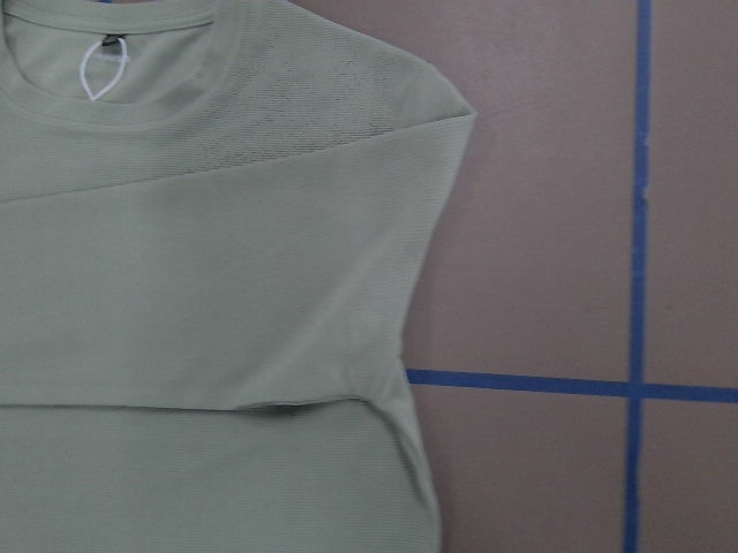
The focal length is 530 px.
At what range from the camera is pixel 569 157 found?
378 millimetres

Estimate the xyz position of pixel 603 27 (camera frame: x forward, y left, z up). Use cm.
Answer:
(38.9, -17.1, 18.2)

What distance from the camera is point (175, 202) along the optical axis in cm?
38.0

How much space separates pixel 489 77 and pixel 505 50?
0.024 m

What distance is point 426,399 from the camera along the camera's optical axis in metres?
0.361

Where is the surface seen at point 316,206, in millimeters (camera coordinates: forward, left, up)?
(377, 38, 48)

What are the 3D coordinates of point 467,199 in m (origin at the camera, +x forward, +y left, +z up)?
(0.377, -0.069, 0.053)

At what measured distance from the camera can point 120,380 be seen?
0.364 metres

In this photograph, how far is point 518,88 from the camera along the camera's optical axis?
385 mm

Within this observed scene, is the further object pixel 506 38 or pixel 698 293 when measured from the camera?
pixel 506 38

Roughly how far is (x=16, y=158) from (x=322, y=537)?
0.345 metres

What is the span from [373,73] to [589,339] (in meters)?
0.242

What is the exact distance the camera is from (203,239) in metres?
0.376

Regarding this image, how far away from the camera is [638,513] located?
1.143 ft

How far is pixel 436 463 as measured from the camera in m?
0.356

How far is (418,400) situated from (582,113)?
0.771 feet

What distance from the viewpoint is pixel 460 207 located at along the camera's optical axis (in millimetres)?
377

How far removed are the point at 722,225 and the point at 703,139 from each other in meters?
0.062

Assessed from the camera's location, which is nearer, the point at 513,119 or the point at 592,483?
the point at 592,483

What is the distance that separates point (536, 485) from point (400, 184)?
0.223m
